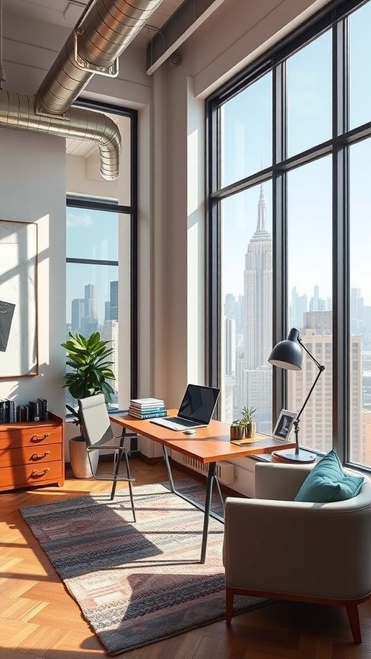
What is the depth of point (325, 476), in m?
2.615
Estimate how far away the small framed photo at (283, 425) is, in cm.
356.6
